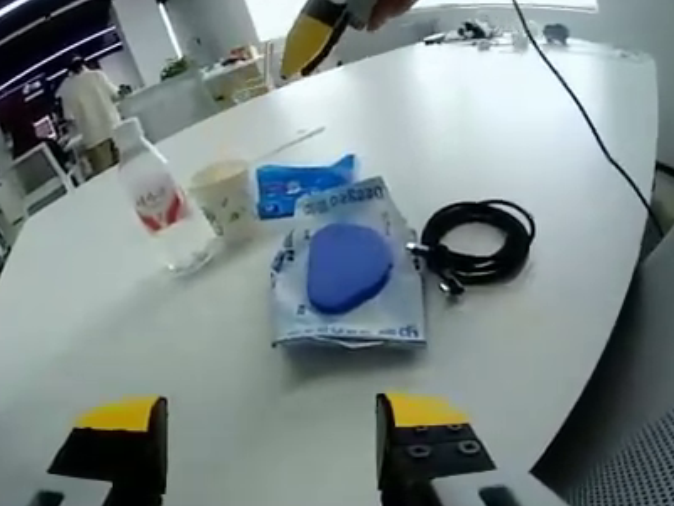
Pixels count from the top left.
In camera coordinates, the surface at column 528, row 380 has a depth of 19 centimeters.
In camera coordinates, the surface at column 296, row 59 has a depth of 24 centimeters.
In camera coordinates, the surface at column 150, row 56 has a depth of 440 centimeters.
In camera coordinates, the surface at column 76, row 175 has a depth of 221 centimeters.
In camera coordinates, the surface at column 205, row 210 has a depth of 36 centimeters.
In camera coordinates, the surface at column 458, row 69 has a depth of 88 centimeters.
